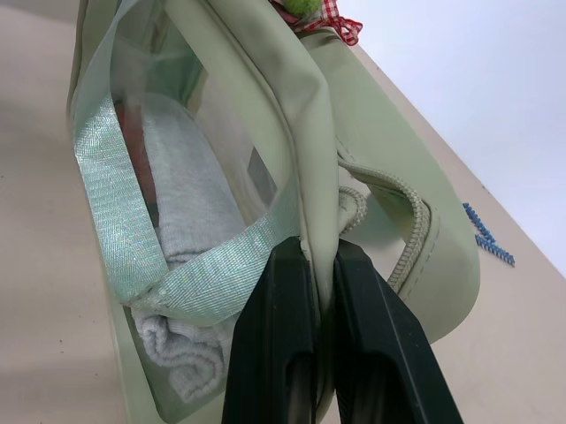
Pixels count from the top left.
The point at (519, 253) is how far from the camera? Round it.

about 52 cm

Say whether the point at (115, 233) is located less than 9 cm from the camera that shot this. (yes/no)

no

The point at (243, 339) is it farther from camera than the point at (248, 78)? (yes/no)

no

